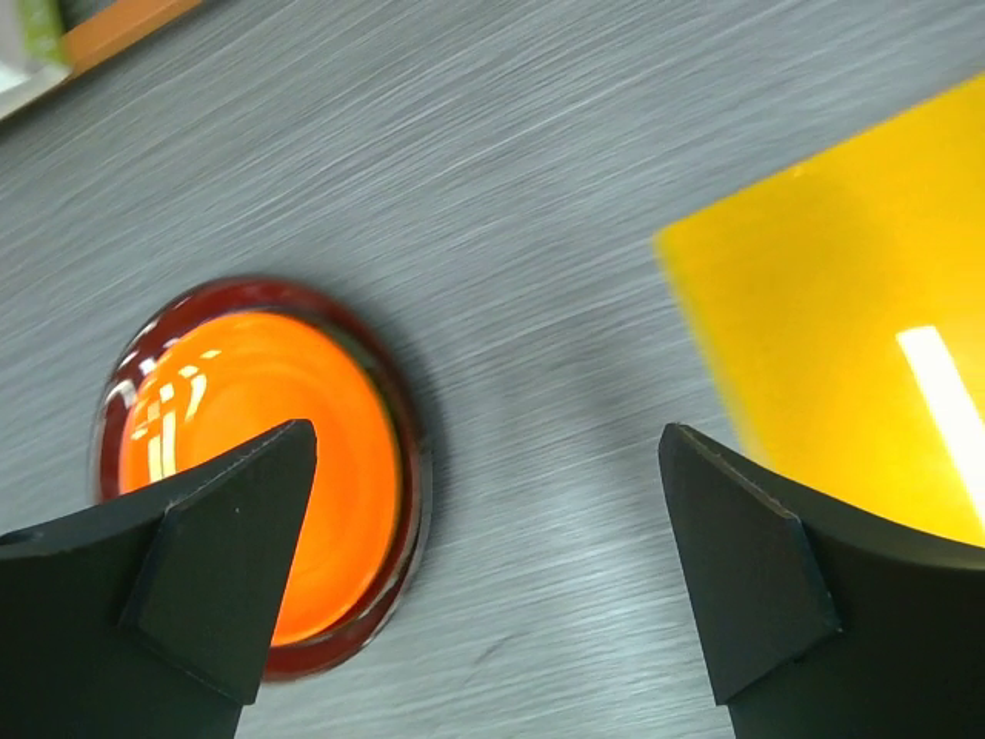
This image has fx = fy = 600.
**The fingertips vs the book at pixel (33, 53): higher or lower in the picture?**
The fingertips are lower in the picture.

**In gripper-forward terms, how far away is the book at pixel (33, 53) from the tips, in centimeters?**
24.5 centimeters along the approach axis.

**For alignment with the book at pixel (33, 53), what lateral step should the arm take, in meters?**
Estimate: 0.241 meters left.

